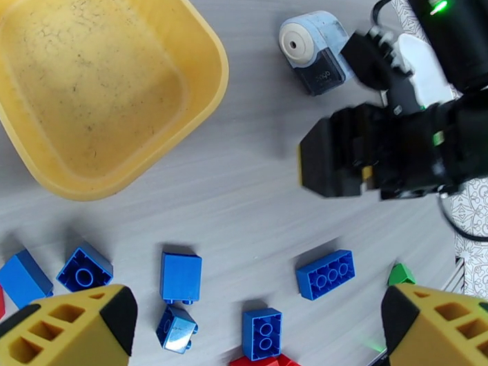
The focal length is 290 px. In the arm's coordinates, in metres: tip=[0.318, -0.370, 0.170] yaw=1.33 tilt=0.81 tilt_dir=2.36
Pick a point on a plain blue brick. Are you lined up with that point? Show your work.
Plain blue brick: pixel (180, 270)
Spot straight below the gripper: (165, 261)
Error right in the picture ≈ 0.012 m
Error up in the picture ≈ -0.007 m
Picture right, in the arm's axes = (cos(yaw), sin(yaw)) = (cos(1.33), sin(1.33)) = (0.238, 0.971)
Picture up, in the arm's axes = (-sin(yaw), cos(yaw)) = (-0.971, 0.238)
Move = error right × picture right + error up × picture up = 0.012 × (0.238, 0.971) + (-0.007) × (-0.971, 0.238) = (0.010, 0.010) m
Goal = tip + move = (0.318, -0.370) + (0.010, 0.010) = (0.328, -0.360) m
Length of the move = √(0.010² + 0.010²) = 0.014 m
Lined up (within 0.02 m)? 0.014 < 0.02, so yes
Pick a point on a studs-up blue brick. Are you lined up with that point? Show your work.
Studs-up blue brick: pixel (333, 270)
Spot straight below the gripper: (165, 261)
Error right in the picture ≈ 0.169 m
Error up in the picture ≈ -0.019 m
Picture right, in the arm's axes = (cos(yaw), sin(yaw)) = (cos(1.33), sin(1.33)) = (0.238, 0.971)
Picture up, in the arm's axes = (-sin(yaw), cos(yaw)) = (-0.971, 0.238)
Move = error right × picture right + error up × picture up = 0.169 × (0.238, 0.971) + (-0.019) × (-0.971, 0.238) = (0.059, 0.160) m
Goal = tip + move = (0.318, -0.370) + (0.059, 0.160) = (0.377, -0.210) m
Length of the move = √(0.059² + 0.160²) = 0.171 m
Lined up (within 0.02 m)? 0.171 ≥ 0.02, so no
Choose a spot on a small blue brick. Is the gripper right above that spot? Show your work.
Small blue brick: pixel (261, 324)
Spot straight below the gripper: (165, 261)
Error right in the picture ≈ 0.086 m
Error up in the picture ≈ -0.063 m
Picture right, in the arm's axes = (cos(yaw), sin(yaw)) = (cos(1.33), sin(1.33)) = (0.238, 0.971)
Picture up, in the arm's axes = (-sin(yaw), cos(yaw)) = (-0.971, 0.238)
Move = error right × picture right + error up × picture up = 0.086 × (0.238, 0.971) + (-0.063) × (-0.971, 0.238) = (0.082, 0.069) m
Goal = tip + move = (0.318, -0.370) + (0.082, 0.069) = (0.400, -0.301) m
Length of the move = √(0.082² + 0.069²) = 0.107 m
Lined up (within 0.02 m)? 0.107 ≥ 0.02, so no
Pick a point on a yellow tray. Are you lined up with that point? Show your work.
Yellow tray: pixel (101, 65)
Spot straight below the gripper: (165, 261)
Error right in the picture ≈ -0.069 m
Error up in the picture ≈ 0.158 m
Picture right, in the arm's axes = (cos(yaw), sin(yaw)) = (cos(1.33), sin(1.33)) = (0.238, 0.971)
Picture up, in the arm's axes = (-sin(yaw), cos(yaw)) = (-0.971, 0.238)
Move = error right × picture right + error up × picture up = -0.069 × (0.238, 0.971) + 0.158 × (-0.971, 0.238) = (-0.170, -0.029) m
Goal = tip + move = (0.318, -0.370) + (-0.170, -0.029) = (0.148, -0.399) m
Length of the move = √((-0.170)² + (-0.029)²) = 0.172 m
Lined up (within 0.02 m)? 0.172 ≥ 0.02, so no
